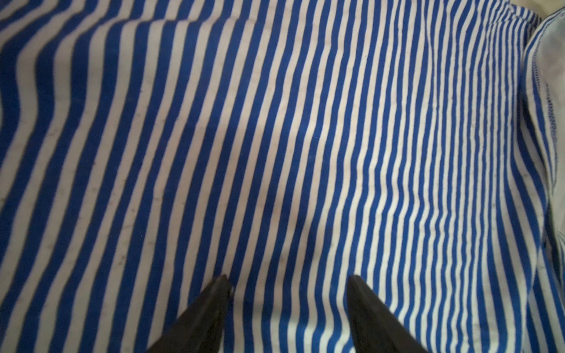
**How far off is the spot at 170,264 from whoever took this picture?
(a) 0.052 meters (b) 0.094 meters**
(b) 0.094 meters

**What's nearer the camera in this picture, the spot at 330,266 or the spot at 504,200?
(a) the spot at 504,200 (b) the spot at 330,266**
(b) the spot at 330,266

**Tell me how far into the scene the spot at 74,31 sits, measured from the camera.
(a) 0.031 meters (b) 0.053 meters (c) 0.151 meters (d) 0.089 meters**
(d) 0.089 meters

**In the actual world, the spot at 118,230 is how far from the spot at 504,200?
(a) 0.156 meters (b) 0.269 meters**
(b) 0.269 meters

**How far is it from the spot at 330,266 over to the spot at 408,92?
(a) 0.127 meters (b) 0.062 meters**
(a) 0.127 meters

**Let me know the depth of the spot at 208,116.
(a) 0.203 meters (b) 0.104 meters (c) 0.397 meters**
(b) 0.104 meters

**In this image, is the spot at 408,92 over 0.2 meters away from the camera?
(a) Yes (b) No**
(b) No

